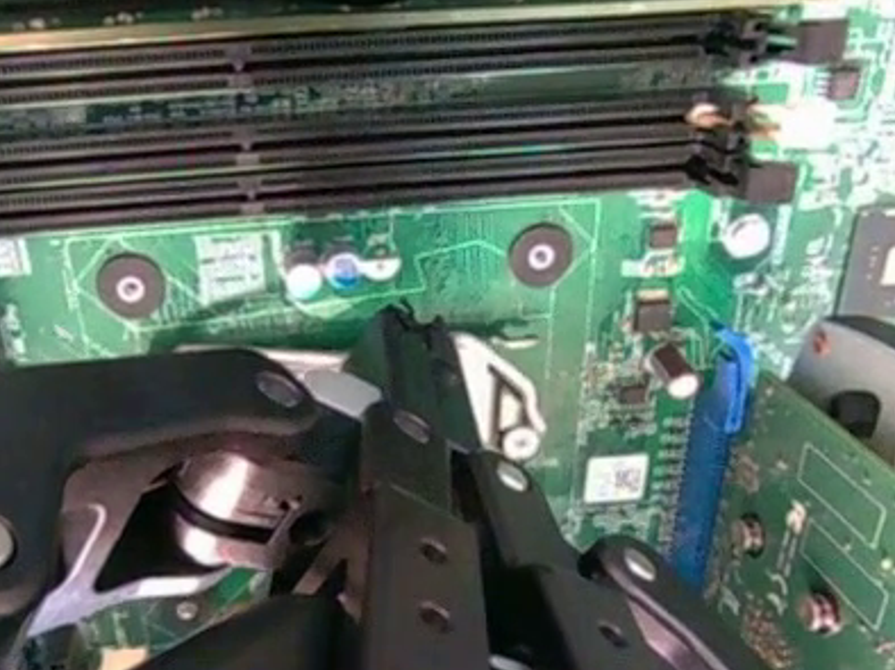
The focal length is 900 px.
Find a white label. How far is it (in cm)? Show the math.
Pixel: (616, 478)
Edges: (587, 479), (646, 479)
Span in pixels = 646 - 587 = 59 px
Physical span ≈ 1.3 cm
Distance from the camera = focal length · physical span / span in pixels = 900 · 1.3 / 59 = 19.8 cm
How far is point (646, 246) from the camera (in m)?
0.169
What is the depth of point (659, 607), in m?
0.111
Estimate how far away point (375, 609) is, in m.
0.081
